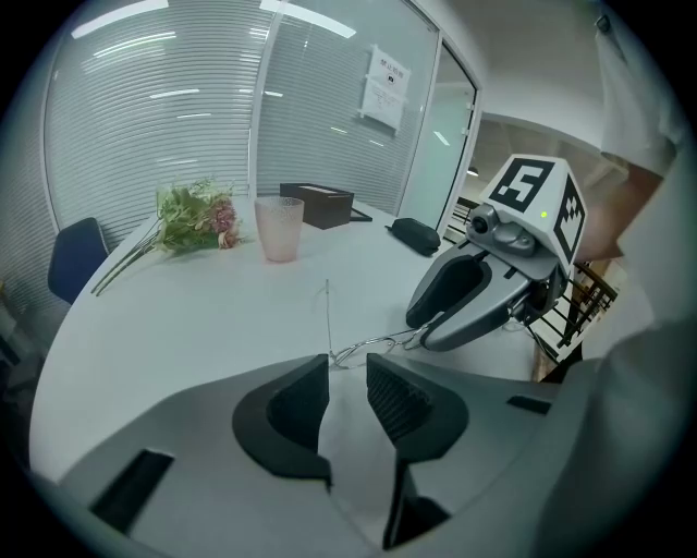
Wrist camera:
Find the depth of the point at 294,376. 76 millimetres.
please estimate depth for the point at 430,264 363 millimetres.
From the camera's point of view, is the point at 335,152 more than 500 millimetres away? Yes.
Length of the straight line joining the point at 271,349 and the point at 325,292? 104 millimetres.
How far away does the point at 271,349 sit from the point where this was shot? 145 millimetres.
